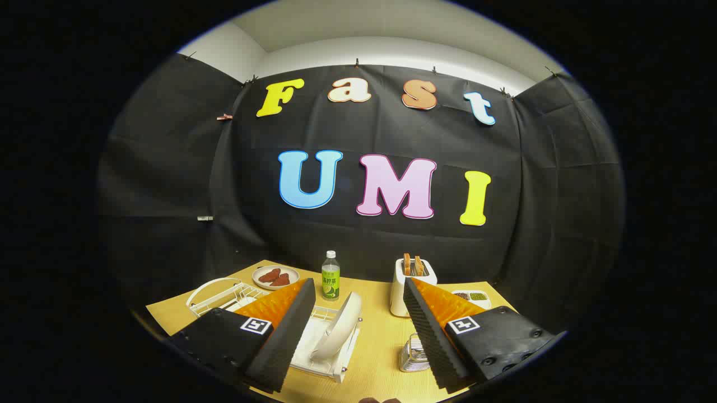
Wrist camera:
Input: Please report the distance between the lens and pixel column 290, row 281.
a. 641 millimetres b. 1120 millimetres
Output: a.
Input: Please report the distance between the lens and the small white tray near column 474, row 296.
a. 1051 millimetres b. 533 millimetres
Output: b.
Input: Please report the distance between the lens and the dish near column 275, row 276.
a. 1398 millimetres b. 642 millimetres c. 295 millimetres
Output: b.
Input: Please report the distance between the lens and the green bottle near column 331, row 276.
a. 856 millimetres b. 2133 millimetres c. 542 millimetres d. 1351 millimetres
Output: c.
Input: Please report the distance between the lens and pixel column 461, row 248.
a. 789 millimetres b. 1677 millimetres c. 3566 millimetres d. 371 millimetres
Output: a.
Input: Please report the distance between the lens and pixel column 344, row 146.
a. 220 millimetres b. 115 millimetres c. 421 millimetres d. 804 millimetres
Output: d.
